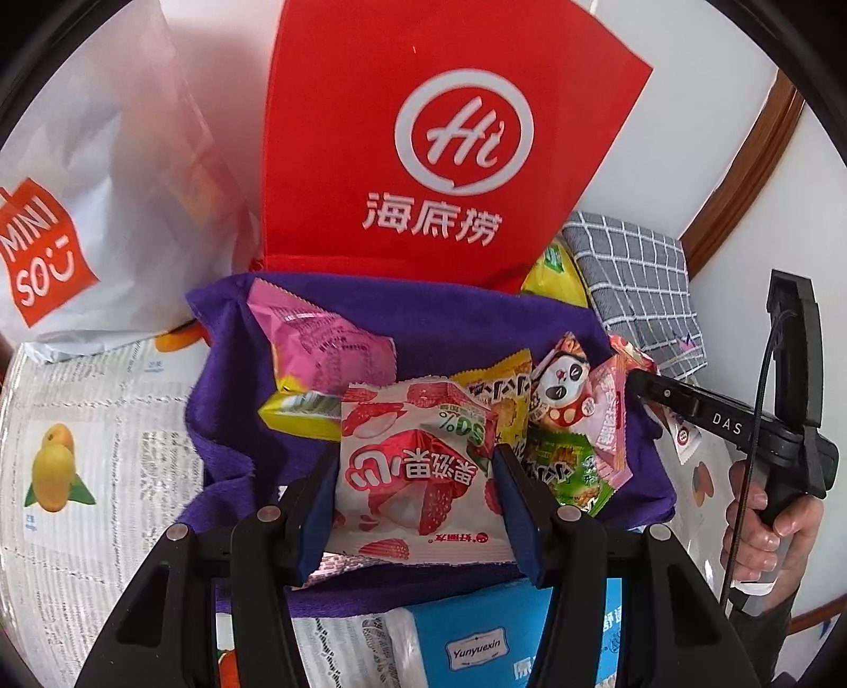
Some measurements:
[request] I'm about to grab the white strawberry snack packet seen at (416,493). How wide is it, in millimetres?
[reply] 51 mm
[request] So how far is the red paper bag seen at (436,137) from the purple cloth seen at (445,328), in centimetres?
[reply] 14.8 cm
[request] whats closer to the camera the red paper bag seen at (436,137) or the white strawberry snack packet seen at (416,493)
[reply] The white strawberry snack packet
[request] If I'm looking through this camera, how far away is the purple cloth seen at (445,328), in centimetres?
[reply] 26.0 cm
